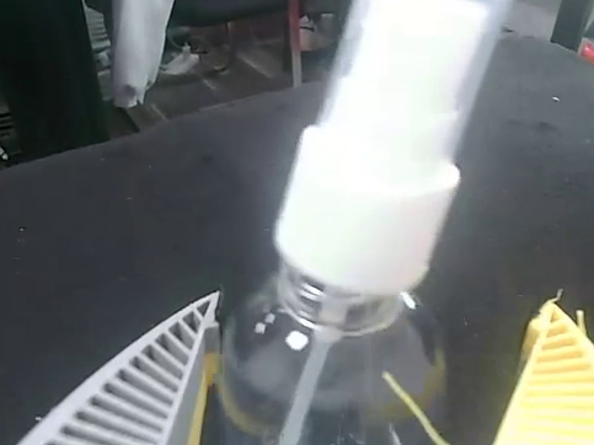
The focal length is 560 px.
What distance separates the spot at pixel (463,417) from the camera?
188 mm
What's the range from the camera to the spot at pixel (180,209)?
268 mm
What is the range offset of the spot at pixel (74,128) behind the spot at pixel (244,283)?
884 mm
Out of the spot at pixel (149,48) and the spot at pixel (477,228), which is closer in?
The spot at pixel (477,228)
I want to know how far the spot at pixel (10,85) is from the camera.
1048 mm
How far would I have to move to get from the spot at pixel (74,128) to the spot at pixel (244,283) in a straight line?
1004 mm
Please estimate how far the spot at pixel (463,417) lies from the spot at pixel (477,228).
102 mm
